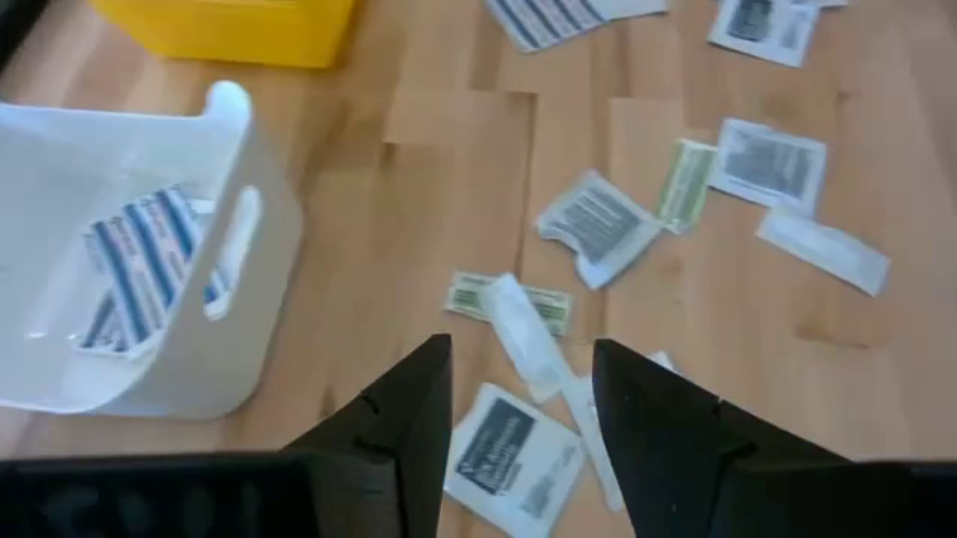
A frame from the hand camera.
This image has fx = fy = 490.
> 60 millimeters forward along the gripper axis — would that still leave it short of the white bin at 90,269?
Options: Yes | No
Yes
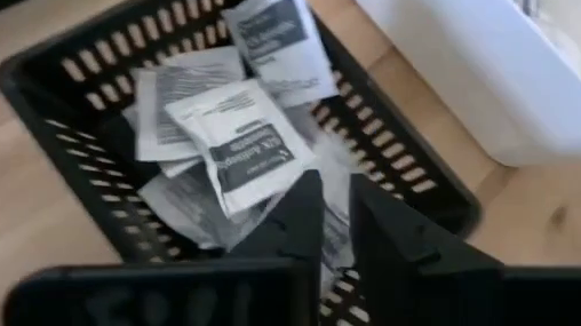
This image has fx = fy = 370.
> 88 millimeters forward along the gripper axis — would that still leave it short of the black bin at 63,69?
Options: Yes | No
No
